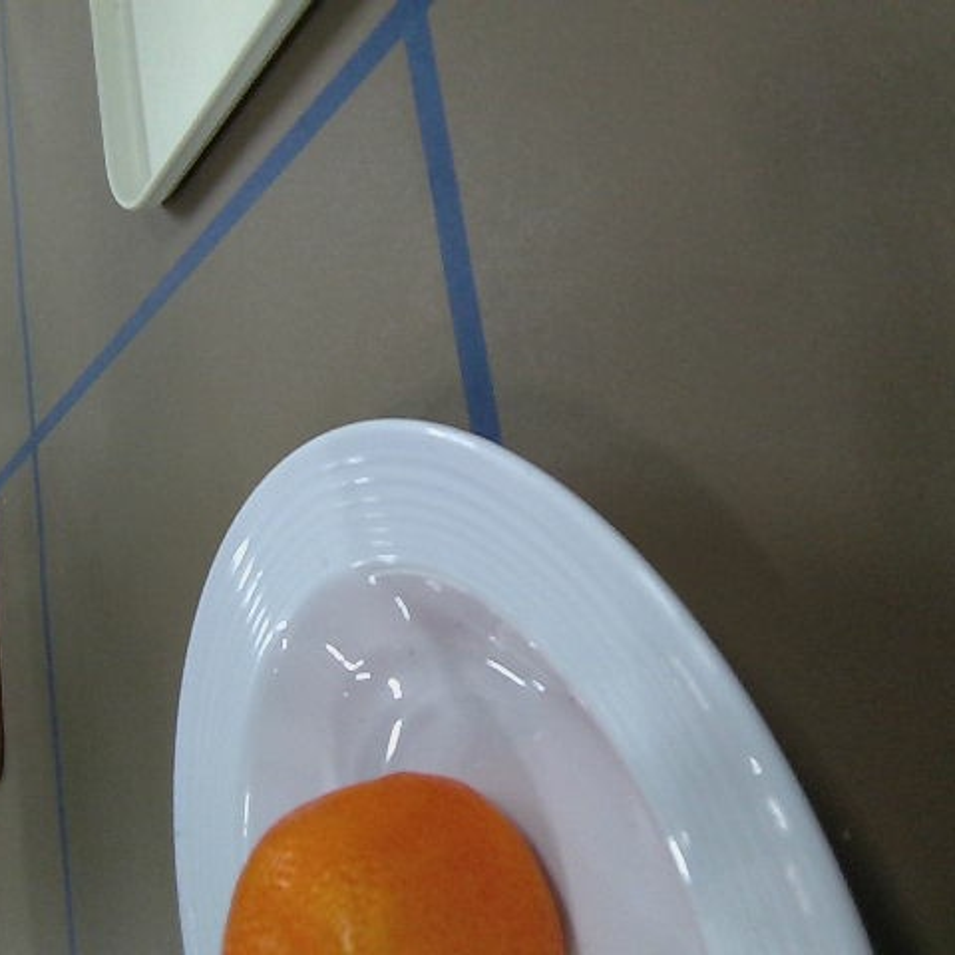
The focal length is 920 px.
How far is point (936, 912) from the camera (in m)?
0.14
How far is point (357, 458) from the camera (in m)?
0.19
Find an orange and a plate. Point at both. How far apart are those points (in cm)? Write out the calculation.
Orange: at (394, 876), depth ≈ 17.1 cm
Plate: at (414, 498), depth ≈ 18.0 cm
Offset across the image ≈ 7.0 cm
Depth offset = 18.0 − 17.1 = 0.9 cm
Total distance = √(offset across the image² + depth offset²) = √(7.0² + 0.9²) = 7.1 cm
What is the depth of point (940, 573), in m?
0.14
